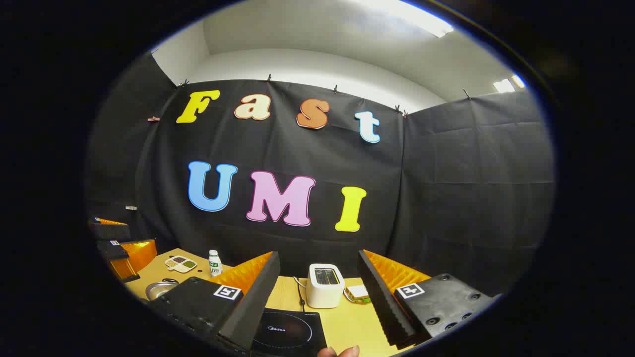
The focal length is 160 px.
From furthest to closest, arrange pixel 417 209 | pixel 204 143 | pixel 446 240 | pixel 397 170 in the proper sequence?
1. pixel 397 170
2. pixel 417 209
3. pixel 204 143
4. pixel 446 240

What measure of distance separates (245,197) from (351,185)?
666 mm

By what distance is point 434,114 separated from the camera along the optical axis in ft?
3.340

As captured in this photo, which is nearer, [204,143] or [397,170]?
[204,143]

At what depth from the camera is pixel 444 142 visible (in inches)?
35.43

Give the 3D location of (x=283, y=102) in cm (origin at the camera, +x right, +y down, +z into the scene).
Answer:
(-25.6, -65.8, 102.2)

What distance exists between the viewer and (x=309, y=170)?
3.220 feet

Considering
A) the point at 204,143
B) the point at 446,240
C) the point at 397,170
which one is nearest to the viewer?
the point at 446,240

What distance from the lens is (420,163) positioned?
1047mm

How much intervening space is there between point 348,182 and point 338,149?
10.16 inches

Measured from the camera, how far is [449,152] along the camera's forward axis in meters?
0.846

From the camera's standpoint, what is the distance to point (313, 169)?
0.988 m

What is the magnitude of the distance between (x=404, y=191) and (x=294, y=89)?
124.0 cm

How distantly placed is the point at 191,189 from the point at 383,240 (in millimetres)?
1318

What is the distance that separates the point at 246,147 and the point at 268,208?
17.48 inches

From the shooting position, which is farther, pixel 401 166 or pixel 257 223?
pixel 401 166

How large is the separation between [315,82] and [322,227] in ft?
4.587

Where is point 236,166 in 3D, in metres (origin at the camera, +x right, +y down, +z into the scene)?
(-0.485, -0.109, 0.871)

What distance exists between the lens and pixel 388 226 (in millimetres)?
1032

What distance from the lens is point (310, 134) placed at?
1031 mm

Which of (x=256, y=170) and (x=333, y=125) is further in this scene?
(x=333, y=125)

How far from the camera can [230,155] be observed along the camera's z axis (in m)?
0.859

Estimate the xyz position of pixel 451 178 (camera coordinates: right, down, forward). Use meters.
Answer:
(0.885, -0.031, 0.795)
